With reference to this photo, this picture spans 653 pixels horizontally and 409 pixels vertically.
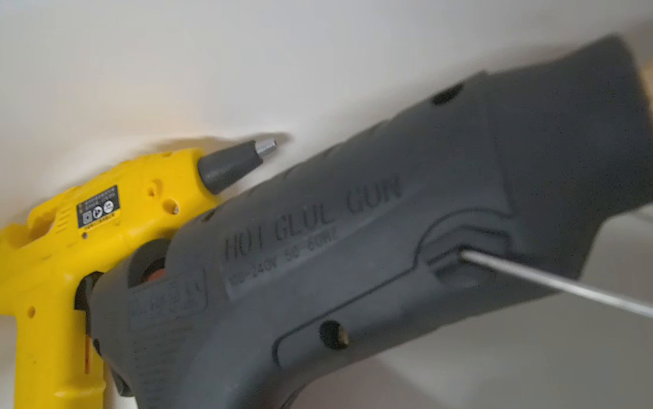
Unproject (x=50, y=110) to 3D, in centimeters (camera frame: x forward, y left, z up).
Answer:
(13.6, 10.4, 3.4)

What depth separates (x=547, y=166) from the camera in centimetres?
8.0

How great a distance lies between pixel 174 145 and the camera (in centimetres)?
15.5

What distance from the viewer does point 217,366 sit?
0.280 feet

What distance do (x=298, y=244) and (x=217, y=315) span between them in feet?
0.08

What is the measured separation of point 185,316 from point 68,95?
0.304 feet

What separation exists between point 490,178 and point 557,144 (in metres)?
0.01

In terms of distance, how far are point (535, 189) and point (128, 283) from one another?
0.10 m

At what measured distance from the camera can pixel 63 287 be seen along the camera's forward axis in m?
0.13

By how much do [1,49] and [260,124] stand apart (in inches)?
3.39

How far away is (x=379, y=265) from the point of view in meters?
0.08

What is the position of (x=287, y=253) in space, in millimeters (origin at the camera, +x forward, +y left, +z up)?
(88, 9, -10)

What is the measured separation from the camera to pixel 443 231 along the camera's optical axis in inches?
3.23

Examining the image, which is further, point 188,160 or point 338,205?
point 188,160

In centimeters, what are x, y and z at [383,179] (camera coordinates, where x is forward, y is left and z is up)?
(8.8, -1.1, 0.4)

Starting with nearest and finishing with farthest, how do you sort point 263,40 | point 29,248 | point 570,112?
point 570,112 → point 263,40 → point 29,248

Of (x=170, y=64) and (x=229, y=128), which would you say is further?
(x=229, y=128)

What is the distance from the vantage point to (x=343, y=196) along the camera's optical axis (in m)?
0.09

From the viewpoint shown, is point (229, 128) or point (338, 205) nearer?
point (338, 205)

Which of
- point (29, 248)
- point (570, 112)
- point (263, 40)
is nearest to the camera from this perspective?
point (570, 112)

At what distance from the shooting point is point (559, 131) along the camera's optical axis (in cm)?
8.1

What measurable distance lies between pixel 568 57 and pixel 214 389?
0.09m

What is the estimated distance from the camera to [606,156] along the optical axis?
0.08 m
